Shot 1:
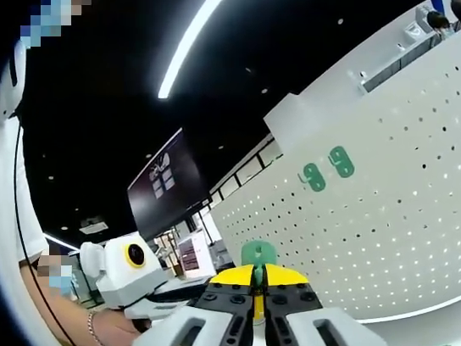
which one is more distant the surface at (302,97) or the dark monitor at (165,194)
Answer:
The surface at (302,97), by depth.
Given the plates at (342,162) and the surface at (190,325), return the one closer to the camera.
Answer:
Looks like the surface at (190,325).
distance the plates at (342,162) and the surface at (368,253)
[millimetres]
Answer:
146 mm
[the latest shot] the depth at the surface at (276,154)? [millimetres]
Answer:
About 3828 mm from the camera.
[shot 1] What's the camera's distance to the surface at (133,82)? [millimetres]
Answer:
It's 1757 mm away.
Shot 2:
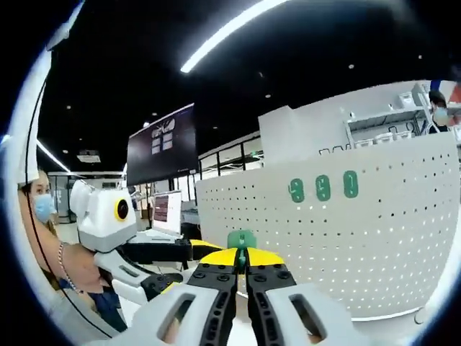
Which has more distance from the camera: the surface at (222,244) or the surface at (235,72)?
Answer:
The surface at (235,72) sits farther back.
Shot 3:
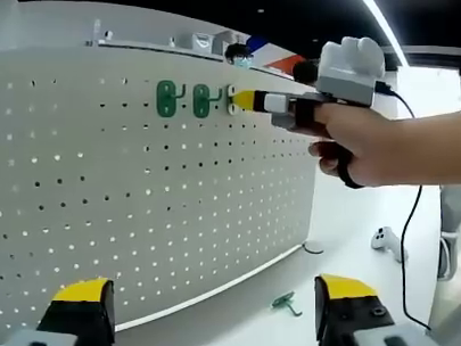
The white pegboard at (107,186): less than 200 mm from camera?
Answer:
no
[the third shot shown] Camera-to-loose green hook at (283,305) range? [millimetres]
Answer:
Maybe 356 mm.
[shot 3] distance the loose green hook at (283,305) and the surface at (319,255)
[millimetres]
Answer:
That's roughly 199 mm.
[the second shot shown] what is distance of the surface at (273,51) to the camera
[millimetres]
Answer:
Roughly 1586 mm from the viewpoint.
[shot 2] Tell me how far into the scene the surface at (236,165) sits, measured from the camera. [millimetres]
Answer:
Somewhere near 4478 mm.
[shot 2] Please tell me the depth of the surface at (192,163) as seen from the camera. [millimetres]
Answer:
Maybe 641 mm.
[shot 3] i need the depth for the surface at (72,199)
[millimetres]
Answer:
About 216 mm from the camera.
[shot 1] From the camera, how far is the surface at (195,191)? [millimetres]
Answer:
Close to 695 mm.
